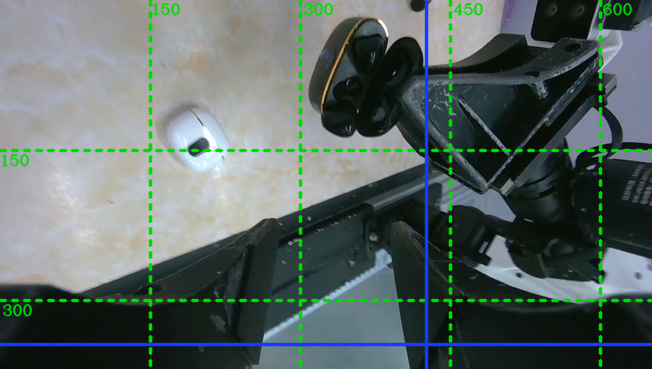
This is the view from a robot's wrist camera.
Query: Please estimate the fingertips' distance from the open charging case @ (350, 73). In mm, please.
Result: 77
